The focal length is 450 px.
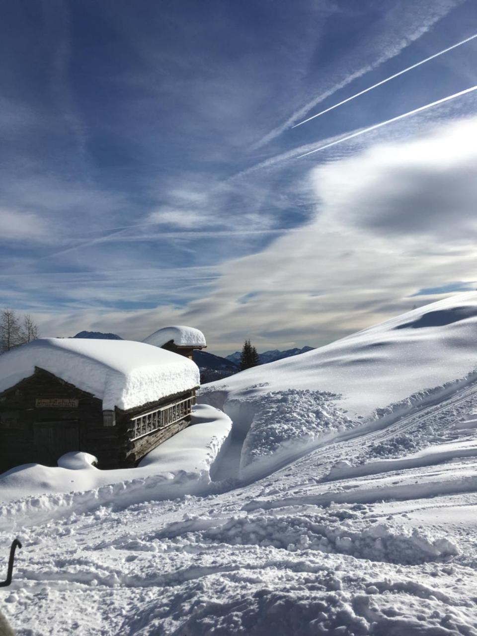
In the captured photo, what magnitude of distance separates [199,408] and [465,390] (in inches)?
441

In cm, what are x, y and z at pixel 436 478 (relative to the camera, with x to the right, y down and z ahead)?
(333, 270, 760)

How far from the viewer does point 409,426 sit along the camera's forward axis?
12.9m

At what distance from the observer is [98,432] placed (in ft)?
38.9

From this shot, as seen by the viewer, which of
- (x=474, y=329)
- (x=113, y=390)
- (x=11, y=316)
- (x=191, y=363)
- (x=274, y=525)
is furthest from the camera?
(x=11, y=316)

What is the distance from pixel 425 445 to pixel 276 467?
368 centimetres

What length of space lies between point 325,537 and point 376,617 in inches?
82.0

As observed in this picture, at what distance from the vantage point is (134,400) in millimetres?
11773

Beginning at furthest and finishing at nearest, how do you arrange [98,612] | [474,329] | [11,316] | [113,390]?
[11,316] → [474,329] → [113,390] → [98,612]

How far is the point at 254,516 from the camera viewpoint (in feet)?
22.5

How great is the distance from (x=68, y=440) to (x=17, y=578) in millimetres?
6612

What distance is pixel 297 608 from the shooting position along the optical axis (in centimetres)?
405

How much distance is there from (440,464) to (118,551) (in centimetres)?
615

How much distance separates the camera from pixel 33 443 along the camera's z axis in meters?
12.2

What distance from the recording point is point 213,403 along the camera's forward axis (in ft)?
77.8

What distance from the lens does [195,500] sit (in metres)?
9.21

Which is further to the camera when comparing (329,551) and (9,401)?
(9,401)

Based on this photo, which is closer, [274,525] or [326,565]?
[326,565]

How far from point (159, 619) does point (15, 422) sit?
9.49m

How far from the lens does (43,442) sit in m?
12.1

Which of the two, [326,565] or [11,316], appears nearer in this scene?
[326,565]

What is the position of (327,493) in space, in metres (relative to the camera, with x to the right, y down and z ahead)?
(1.47, 2.91, 7.50)

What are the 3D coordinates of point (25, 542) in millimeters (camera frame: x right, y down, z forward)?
(-3334, 3521, 7059)
